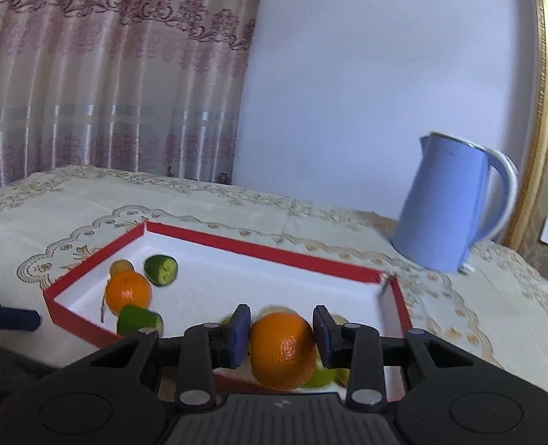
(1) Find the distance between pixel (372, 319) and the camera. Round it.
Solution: 29cm
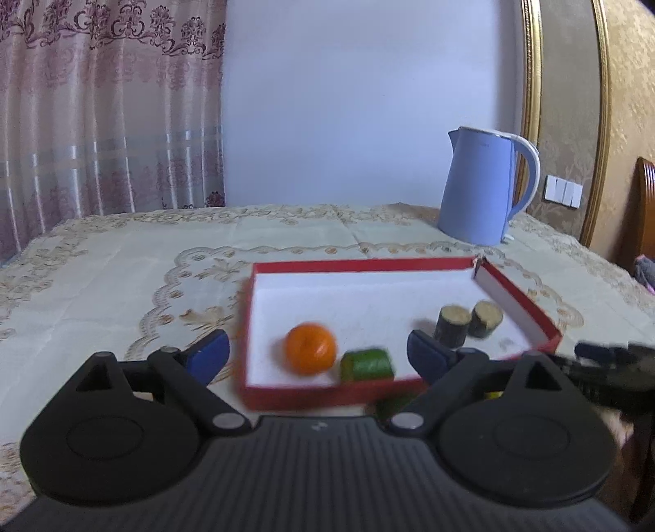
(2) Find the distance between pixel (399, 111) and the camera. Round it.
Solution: 105cm
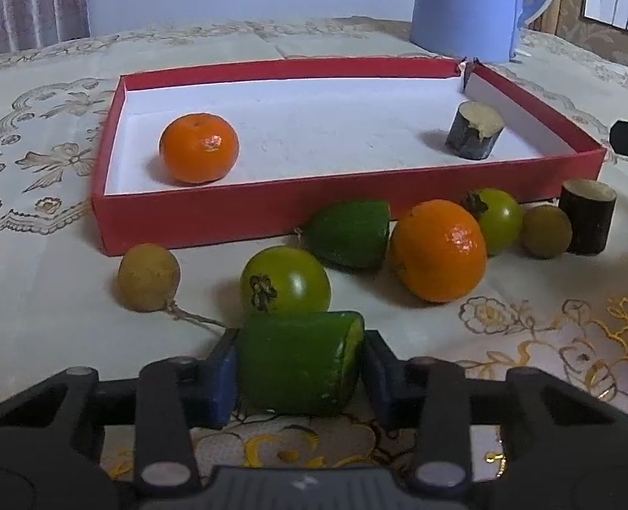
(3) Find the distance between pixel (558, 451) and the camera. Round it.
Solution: 6cm
